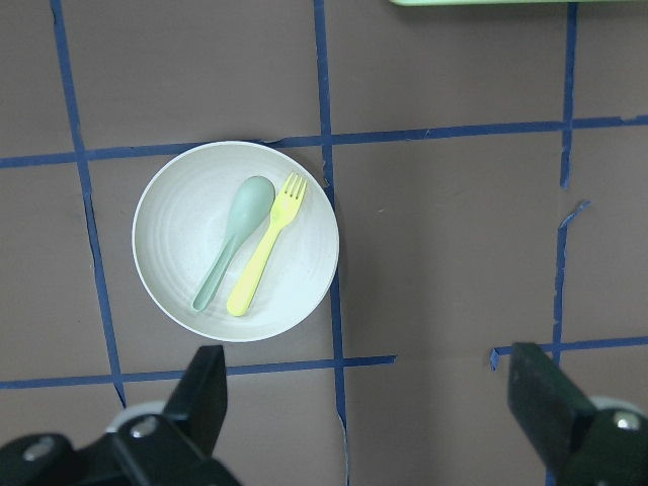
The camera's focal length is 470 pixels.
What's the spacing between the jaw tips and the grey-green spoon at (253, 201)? roughly 32.7 centimeters
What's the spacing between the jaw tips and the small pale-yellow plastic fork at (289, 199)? roughly 32.3 centimeters
